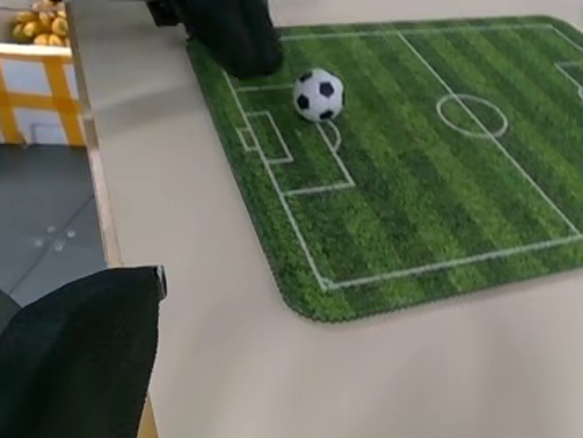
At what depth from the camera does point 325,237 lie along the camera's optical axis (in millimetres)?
227

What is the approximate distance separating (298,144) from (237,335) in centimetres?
10.1

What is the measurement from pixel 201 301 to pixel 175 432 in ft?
0.149

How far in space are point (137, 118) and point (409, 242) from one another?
129 millimetres

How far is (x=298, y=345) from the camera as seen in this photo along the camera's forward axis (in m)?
0.193

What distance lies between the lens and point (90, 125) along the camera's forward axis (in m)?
0.275

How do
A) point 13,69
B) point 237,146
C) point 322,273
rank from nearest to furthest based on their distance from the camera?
point 322,273
point 237,146
point 13,69

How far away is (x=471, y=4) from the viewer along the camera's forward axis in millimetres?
404

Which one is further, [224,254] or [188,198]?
[188,198]

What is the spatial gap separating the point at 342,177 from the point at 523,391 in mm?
109

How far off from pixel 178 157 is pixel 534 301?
14.5 centimetres

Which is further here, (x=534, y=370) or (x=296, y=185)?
(x=296, y=185)

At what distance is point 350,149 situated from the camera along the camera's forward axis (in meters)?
0.269

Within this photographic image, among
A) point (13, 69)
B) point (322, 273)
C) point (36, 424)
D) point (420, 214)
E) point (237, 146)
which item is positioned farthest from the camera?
point (13, 69)

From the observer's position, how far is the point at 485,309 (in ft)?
0.675

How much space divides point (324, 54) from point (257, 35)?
0.254 ft

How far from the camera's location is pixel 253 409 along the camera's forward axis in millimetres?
176

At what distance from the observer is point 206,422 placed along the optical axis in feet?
0.567

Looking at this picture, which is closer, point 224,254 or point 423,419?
point 423,419

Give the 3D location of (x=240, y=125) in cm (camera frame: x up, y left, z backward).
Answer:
(3.9, 2.1, -27.8)

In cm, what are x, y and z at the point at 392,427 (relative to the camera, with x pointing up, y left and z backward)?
(-5.7, -2.8, -17.3)

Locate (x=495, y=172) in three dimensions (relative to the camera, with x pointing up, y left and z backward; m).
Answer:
(0.019, -0.085, -0.263)

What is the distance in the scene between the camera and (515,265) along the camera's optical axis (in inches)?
8.68
